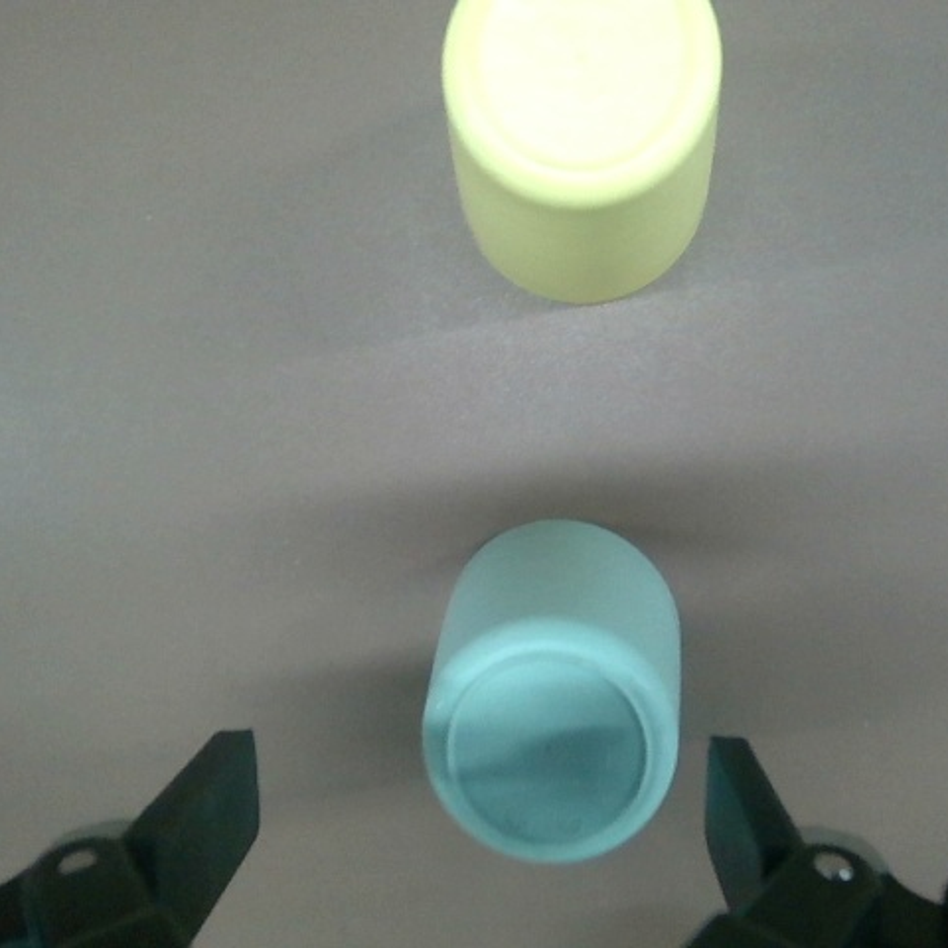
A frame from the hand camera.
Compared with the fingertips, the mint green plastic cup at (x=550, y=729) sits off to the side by 1.3 centimetres to the right.
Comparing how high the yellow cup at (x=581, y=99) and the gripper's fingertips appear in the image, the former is higher.
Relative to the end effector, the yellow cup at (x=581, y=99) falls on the right.
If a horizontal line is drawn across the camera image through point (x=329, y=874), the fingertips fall above it.
